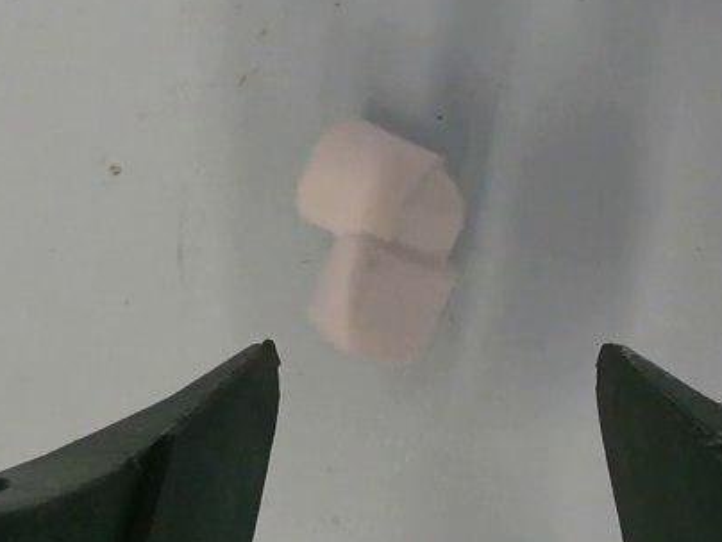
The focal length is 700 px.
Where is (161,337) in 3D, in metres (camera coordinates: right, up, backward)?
(-0.070, -0.024, -0.259)

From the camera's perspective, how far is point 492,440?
0.23m

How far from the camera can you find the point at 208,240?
0.806ft

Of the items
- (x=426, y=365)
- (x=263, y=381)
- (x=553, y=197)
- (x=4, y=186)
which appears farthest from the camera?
(x=4, y=186)

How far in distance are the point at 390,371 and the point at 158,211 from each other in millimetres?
97

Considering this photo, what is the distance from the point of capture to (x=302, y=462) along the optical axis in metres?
0.25

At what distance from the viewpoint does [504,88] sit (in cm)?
20.7

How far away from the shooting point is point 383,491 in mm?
245

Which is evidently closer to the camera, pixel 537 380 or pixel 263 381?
pixel 263 381

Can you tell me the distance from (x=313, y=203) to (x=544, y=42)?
8.7 cm

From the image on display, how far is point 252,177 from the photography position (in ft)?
0.78

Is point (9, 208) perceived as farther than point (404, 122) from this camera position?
Yes

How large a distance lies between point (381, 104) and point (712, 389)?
0.445 ft

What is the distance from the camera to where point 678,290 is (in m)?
0.20

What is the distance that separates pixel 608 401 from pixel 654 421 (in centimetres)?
3.0

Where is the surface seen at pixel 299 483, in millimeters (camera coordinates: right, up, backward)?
(-22, -76, -254)

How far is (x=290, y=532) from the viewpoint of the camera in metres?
0.26

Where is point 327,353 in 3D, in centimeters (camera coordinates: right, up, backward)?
(-1.1, -2.8, -24.1)

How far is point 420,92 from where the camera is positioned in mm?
215

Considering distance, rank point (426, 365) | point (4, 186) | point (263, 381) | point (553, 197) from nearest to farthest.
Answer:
point (263, 381) → point (553, 197) → point (426, 365) → point (4, 186)

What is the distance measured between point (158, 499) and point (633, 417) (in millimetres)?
77

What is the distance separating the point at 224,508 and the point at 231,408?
0.052ft

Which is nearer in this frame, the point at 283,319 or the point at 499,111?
the point at 499,111
